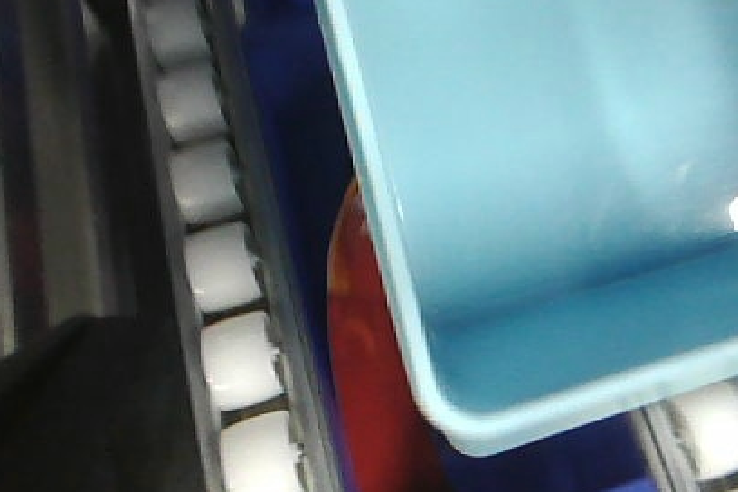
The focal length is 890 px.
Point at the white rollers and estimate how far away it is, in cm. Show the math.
Pixel: (230, 353)
Opposite edges: (230, 316), (251, 406)
Size in pixels = √((251 - 230)² + (406 - 316)²) = 92 px
Physical size ≈ 3.2 cm
Depth = focal length × physical size / size in pixels = 890 × 3.2 / 92 = 31.0 cm
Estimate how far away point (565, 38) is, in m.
0.312
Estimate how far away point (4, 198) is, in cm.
29.7
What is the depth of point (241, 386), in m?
0.305
